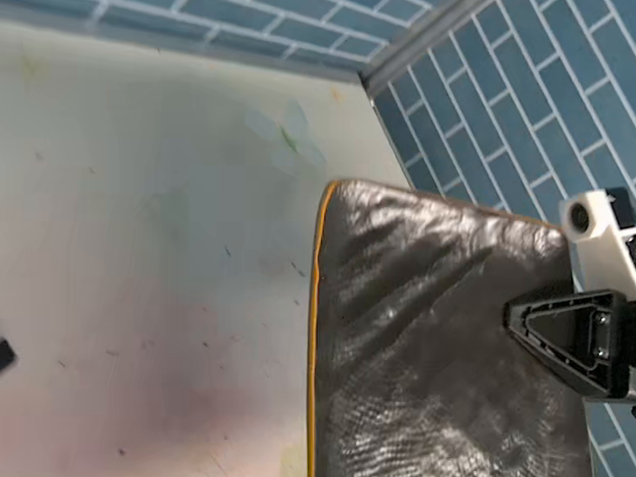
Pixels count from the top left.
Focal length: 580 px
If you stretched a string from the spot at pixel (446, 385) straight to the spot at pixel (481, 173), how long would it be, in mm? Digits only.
552
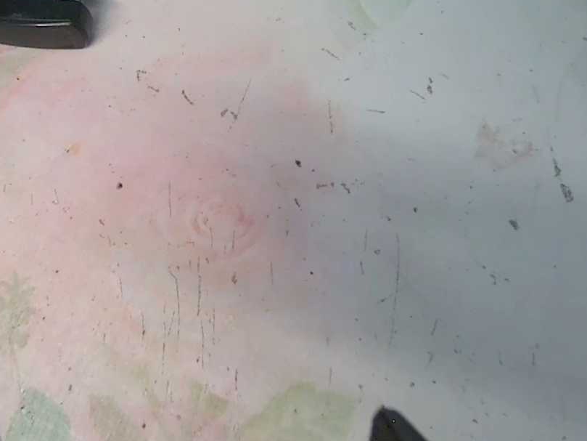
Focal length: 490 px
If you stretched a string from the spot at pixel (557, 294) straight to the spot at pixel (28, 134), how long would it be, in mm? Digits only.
277
